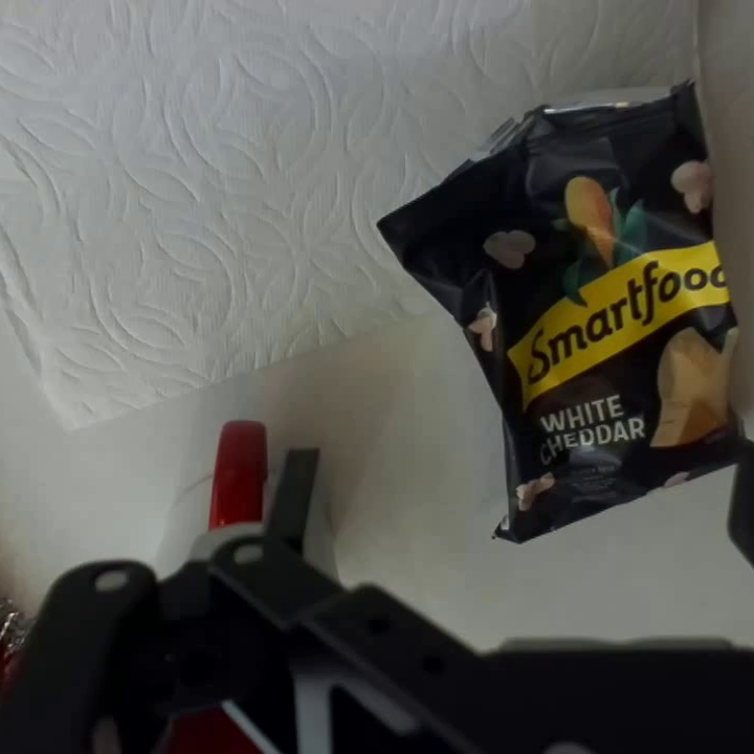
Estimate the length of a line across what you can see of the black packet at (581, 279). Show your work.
Real size: about 14.9 cm
Endpoints: (521, 118), (659, 486)
Apparent size = sqrt((659 - 521)^2 + (486 - 118)^2) = 393 px
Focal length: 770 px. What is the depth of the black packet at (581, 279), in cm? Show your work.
Distance from the camera = focal length * real size / apparent size = 770 * 14.9 / 393 = 29.2 cm
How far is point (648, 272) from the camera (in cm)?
26.8
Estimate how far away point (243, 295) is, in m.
0.304
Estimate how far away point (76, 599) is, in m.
0.103
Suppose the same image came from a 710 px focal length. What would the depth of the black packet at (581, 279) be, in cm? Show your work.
Distance from the camera = focal length * real size / apparent size = 710 * 14.9 / 393 = 26.9 cm
